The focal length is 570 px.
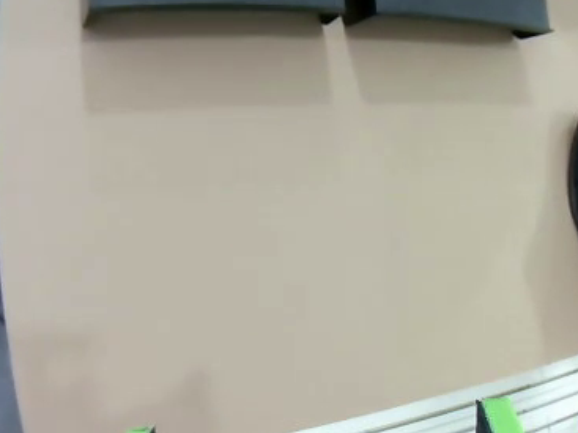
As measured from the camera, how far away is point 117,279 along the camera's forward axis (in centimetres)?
43.2

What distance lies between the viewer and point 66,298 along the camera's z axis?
417 mm

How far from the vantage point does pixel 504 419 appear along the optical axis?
117 millimetres

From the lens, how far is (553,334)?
1.774ft

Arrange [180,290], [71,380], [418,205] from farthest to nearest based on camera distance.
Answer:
[418,205]
[180,290]
[71,380]

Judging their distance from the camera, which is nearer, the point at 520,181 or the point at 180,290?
the point at 180,290

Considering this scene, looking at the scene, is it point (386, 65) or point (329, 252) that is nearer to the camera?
point (329, 252)

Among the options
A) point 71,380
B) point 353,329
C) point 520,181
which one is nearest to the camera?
point 71,380

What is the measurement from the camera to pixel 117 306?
16.81 inches

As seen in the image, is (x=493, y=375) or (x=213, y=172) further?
(x=493, y=375)

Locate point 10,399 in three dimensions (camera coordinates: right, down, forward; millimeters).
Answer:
(-633, 398, 1135)

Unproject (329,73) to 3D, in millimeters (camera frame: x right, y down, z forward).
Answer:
(38, -135, 525)

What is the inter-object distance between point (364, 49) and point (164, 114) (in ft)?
0.678

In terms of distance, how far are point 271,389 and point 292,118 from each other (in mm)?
234

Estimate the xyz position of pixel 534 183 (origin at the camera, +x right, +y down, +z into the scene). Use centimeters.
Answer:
(26.2, -3.9, 57.3)

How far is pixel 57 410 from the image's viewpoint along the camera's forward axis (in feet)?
1.298

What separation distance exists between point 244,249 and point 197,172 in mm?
75

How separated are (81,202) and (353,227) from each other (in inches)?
9.14

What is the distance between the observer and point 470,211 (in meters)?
0.539

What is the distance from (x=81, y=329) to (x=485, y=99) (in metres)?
0.454

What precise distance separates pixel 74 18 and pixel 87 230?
19.3 centimetres

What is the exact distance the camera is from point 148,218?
44.9 centimetres

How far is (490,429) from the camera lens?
11.7 centimetres
